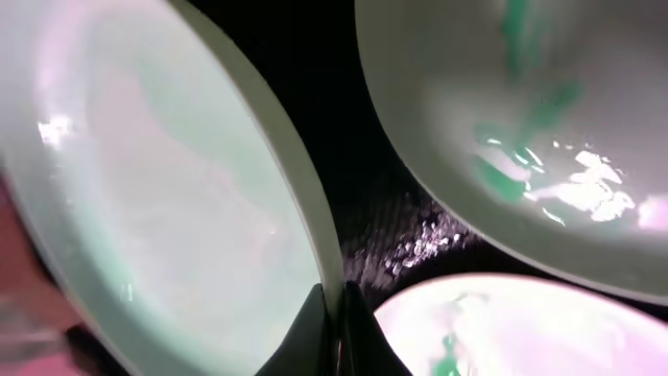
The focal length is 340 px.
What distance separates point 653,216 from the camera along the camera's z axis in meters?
0.115

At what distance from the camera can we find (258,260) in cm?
11.5

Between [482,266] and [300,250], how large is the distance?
93 millimetres

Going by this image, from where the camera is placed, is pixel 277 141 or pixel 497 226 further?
pixel 497 226

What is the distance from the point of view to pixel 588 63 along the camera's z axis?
0.358 feet

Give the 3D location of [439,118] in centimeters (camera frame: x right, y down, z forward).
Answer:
(4.5, -2.8, 13.8)

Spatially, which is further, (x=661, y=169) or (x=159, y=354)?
(x=159, y=354)

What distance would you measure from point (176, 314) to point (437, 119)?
14.1 cm

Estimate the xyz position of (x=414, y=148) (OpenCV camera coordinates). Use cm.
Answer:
(3.6, -1.6, 14.7)

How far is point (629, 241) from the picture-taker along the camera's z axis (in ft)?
0.393

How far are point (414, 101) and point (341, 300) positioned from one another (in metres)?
0.093

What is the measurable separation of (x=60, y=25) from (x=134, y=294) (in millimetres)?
112

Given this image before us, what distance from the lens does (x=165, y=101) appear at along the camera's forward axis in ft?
0.353

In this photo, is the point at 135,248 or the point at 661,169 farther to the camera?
the point at 135,248

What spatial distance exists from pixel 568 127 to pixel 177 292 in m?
0.165

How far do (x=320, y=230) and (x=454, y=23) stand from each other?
96mm

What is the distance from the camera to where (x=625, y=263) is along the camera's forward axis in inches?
4.74

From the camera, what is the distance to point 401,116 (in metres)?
0.147

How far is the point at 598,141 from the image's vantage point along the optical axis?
0.376ft

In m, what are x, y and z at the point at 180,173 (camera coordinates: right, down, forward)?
(-0.054, -0.005, 0.120)

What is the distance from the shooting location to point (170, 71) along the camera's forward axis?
0.326 feet
